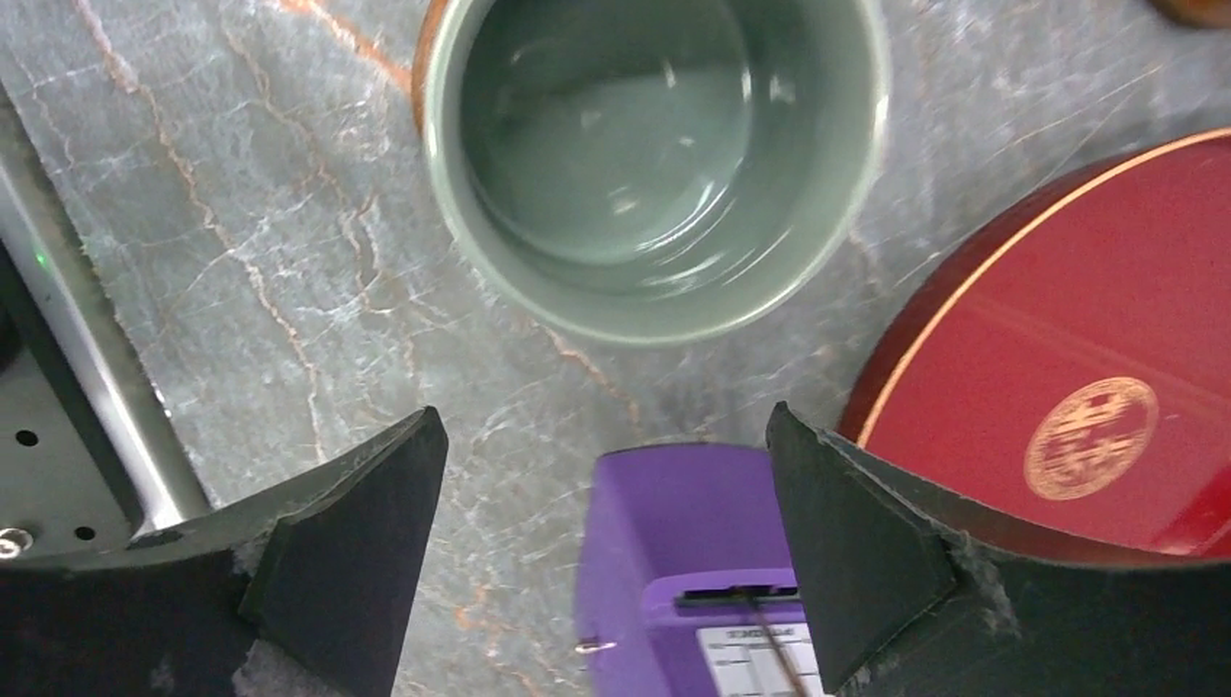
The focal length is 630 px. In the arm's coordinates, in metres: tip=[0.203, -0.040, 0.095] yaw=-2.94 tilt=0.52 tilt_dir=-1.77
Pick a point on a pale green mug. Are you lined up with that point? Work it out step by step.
Pale green mug: at (652, 131)
Where the gripper would land: (554, 301)
Gap right in the picture ≈ 0.035 m
Gap up in the picture ≈ 0.058 m
Picture right, in the arm's axes = (cos(yaw), sin(yaw)) = (cos(-2.94), sin(-2.94)) = (-0.980, -0.200)
Picture up, in the arm's axes = (-sin(yaw), cos(yaw)) = (0.200, -0.980)
Move = gap right × picture right + gap up × picture up = 0.035 × (-0.980, -0.200) + 0.058 × (0.200, -0.980) = (-0.023, -0.064) m
New position = tip + move = (0.203, -0.040) + (-0.023, -0.064) = (0.180, -0.104) m
Length of the move = √((-0.023)² + (-0.064)²) = 0.068 m
Lined up (within 0.02 m)? 0.068 ≥ 0.02, so no
